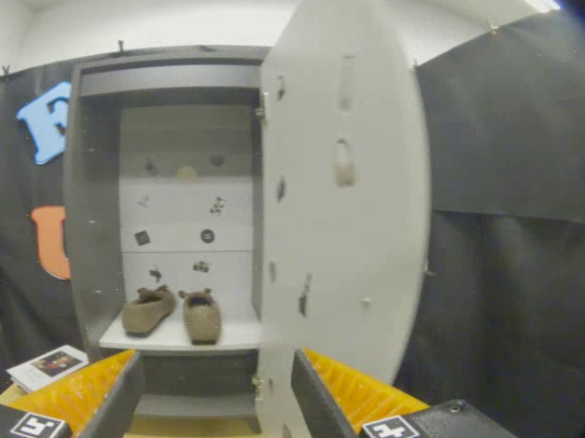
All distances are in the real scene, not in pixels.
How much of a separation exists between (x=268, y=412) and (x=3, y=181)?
1.18 m

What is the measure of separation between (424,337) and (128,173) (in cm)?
127.2

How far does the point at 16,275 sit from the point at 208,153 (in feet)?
2.75

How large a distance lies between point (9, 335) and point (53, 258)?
0.47 m

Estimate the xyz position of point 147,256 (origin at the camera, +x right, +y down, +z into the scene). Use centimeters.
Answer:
(-37.3, 11.2, 71.3)

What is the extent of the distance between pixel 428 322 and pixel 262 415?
816mm

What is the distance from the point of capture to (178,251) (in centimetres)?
73.7

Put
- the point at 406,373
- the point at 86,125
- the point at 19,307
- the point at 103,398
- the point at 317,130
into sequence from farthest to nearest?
the point at 406,373
the point at 19,307
the point at 86,125
the point at 317,130
the point at 103,398

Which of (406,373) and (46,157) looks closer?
(46,157)

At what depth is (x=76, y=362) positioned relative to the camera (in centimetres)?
60.9

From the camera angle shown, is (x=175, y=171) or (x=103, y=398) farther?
(x=175, y=171)

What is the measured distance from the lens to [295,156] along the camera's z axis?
40.5cm

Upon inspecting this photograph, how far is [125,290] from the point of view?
69.3 centimetres

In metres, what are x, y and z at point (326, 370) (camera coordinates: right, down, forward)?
(0.021, 0.082, 0.128)

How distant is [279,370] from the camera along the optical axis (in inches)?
17.84

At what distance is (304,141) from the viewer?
370 millimetres

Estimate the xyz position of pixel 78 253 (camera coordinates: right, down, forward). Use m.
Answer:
(-0.386, 0.069, 0.445)

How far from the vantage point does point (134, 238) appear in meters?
0.70

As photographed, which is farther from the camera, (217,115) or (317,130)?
(217,115)

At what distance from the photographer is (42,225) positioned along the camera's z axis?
74.5cm

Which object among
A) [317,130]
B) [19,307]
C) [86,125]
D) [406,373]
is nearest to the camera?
[317,130]

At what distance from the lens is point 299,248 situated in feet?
1.29

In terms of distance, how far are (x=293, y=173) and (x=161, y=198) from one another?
456 mm
